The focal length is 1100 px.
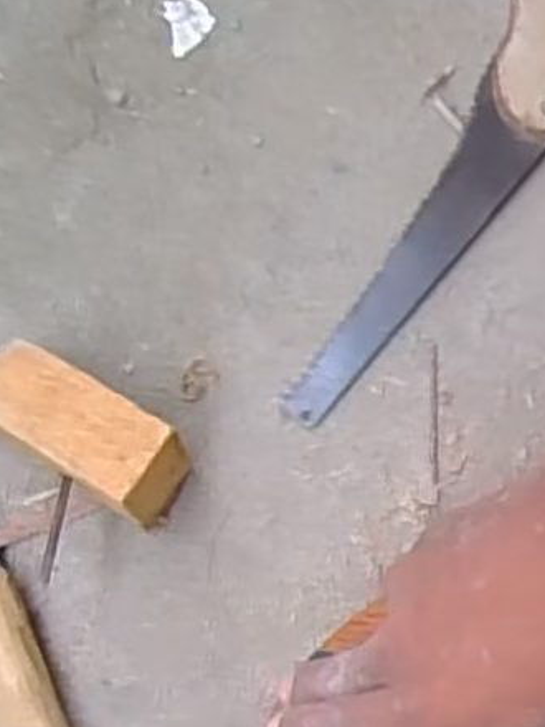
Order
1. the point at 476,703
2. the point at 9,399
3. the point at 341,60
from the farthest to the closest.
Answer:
1. the point at 341,60
2. the point at 9,399
3. the point at 476,703

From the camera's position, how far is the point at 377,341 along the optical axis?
0.527 m

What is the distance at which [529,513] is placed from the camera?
307mm

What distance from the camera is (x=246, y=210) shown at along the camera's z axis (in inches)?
21.87

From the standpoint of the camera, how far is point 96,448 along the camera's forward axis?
1.517ft

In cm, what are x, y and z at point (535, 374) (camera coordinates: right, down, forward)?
(12.5, 0.5, 51.7)

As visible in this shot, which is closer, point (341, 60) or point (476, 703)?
point (476, 703)

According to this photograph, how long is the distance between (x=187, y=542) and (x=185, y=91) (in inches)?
8.99

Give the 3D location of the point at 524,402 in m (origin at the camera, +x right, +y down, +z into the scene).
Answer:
(0.119, 0.019, 0.514)

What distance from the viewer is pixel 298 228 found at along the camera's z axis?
1.807 ft

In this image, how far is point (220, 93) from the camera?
0.572 meters

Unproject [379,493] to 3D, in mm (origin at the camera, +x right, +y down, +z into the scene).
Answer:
(50, 60, 506)

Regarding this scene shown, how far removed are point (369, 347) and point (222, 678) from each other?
6.62 inches

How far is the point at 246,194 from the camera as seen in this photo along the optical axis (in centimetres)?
55.8

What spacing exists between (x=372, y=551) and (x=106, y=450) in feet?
0.427

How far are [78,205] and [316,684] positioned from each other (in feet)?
0.946

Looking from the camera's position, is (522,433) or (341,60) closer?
(522,433)

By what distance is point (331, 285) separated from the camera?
542mm

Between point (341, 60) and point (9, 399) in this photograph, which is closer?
point (9, 399)

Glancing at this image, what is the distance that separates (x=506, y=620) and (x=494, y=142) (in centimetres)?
30.6

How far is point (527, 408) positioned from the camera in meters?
0.513

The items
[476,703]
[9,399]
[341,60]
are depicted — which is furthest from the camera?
[341,60]

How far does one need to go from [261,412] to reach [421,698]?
234 mm
